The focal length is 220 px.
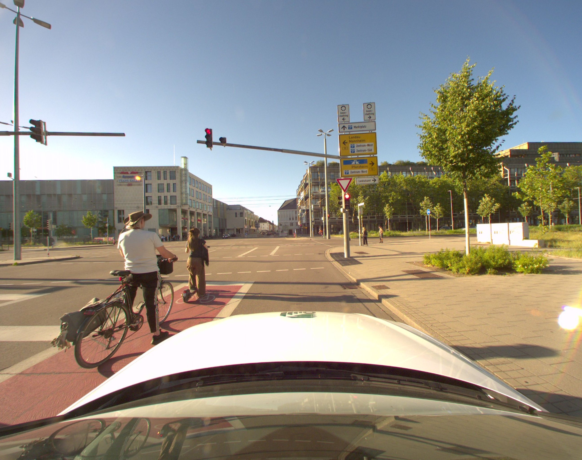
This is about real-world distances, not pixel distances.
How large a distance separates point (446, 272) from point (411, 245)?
10.5 meters

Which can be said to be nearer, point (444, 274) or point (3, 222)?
point (444, 274)

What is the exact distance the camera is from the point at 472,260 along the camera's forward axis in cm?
627

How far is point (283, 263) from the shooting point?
382 inches

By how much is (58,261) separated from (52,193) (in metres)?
71.7

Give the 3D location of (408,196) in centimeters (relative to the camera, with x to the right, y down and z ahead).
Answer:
(3100, -872, 5939)

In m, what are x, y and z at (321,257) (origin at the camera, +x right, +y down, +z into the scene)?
(1.44, 1.51, 11.77)

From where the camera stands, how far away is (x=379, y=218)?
68.4 m

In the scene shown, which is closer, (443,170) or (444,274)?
(444,274)

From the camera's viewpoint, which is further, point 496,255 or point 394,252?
point 394,252

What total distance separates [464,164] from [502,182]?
254 feet

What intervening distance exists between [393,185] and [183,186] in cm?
5806

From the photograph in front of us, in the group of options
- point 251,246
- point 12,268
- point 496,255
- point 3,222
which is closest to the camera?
point 496,255

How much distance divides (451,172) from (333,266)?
5307mm

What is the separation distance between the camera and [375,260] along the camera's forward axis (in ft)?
31.5

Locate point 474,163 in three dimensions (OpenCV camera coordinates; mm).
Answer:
(5927, -2118, 7209)

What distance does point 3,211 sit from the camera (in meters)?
58.0

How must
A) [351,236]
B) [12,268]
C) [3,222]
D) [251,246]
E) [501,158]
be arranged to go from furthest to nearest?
[3,222]
[351,236]
[251,246]
[12,268]
[501,158]

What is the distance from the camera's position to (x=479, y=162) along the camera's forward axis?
7.07 metres

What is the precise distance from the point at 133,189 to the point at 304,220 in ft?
161

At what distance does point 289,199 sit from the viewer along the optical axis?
1477 inches

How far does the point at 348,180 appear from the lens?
11219 millimetres

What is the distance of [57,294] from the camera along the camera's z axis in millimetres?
5311
